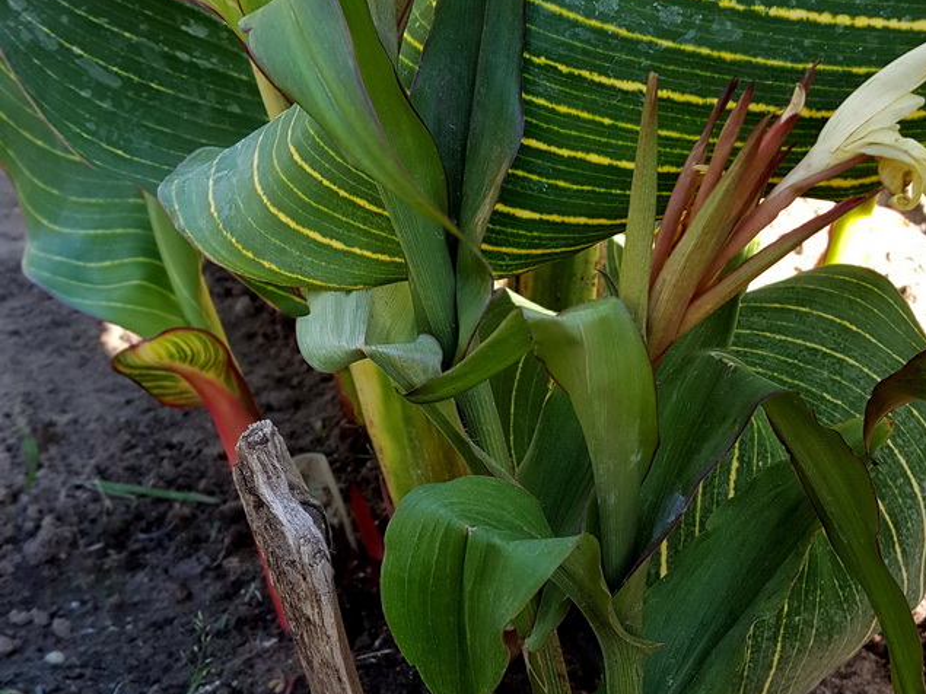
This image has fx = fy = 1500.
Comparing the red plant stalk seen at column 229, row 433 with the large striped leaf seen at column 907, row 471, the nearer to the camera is the large striped leaf.
